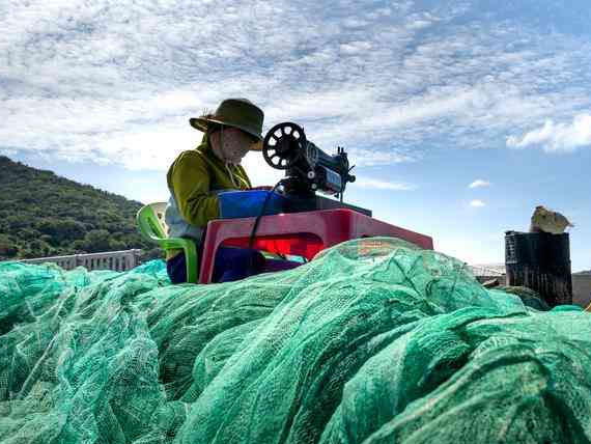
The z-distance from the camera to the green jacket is 3.52 m.
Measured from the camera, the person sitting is 3.71 m away.
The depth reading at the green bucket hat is 3.67 m.
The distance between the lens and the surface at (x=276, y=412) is 1.71 m.
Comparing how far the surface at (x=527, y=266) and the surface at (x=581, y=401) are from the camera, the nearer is the surface at (x=581, y=401).
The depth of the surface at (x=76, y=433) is 2.03 m.
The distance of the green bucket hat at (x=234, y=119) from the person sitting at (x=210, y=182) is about 0.32 m.
